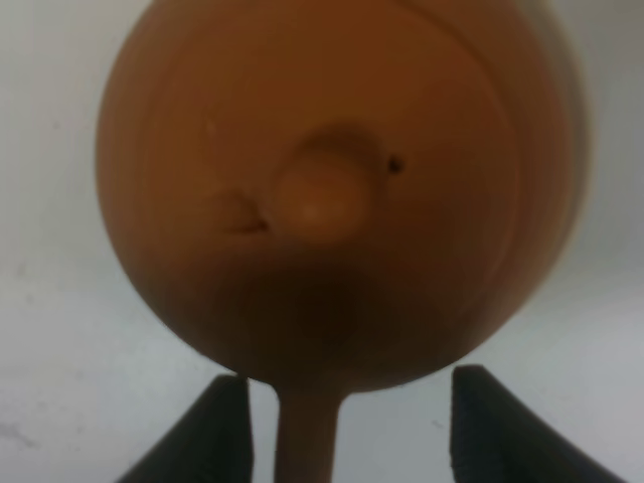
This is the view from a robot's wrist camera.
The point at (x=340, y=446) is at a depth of 181 millimeters.
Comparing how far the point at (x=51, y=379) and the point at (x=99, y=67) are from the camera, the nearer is the point at (x=99, y=67).
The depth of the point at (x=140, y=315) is 177 millimeters.
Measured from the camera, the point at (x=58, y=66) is 161 millimeters away.
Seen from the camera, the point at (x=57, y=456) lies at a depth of 191 millimeters.
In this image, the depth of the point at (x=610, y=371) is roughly 169 millimeters.
